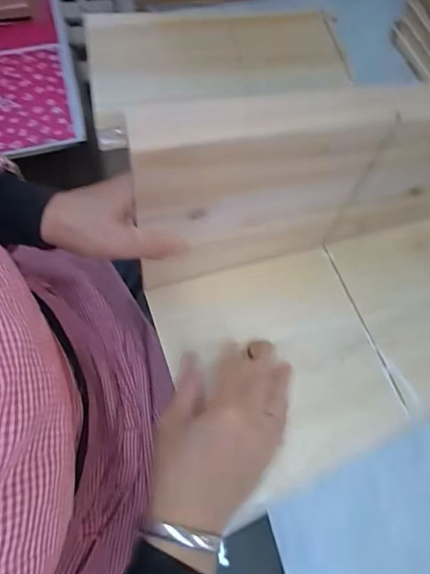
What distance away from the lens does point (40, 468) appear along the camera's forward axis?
0.717 ft

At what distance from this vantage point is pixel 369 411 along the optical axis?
1.335ft

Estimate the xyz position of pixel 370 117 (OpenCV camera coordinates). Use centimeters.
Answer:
(11.3, -12.3, 29.0)

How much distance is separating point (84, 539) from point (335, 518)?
23.8cm

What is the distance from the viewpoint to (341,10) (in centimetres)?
60.4

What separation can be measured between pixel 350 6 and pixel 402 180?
406 mm

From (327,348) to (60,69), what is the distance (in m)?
0.852

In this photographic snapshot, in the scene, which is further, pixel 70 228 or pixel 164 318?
pixel 164 318

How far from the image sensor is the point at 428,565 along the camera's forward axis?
396 millimetres

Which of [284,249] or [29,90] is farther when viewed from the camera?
[29,90]

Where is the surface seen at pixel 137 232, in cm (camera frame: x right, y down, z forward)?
(-6.1, -4.5, 33.0)

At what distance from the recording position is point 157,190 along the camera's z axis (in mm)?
292

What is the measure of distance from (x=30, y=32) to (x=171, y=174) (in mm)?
935

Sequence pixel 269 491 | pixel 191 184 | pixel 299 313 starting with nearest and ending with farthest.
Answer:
pixel 191 184, pixel 269 491, pixel 299 313

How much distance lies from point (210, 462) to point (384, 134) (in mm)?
276

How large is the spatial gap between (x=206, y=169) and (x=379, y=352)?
26.6 cm

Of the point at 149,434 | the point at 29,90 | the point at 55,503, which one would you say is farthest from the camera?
the point at 29,90

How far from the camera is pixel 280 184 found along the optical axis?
0.334 m

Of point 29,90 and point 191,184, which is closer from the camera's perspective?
point 191,184

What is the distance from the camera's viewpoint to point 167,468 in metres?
0.315

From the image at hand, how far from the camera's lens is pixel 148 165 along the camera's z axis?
0.868 feet

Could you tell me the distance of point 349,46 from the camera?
613 millimetres

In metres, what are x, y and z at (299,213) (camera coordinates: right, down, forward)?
(0.080, -0.072, 0.391)
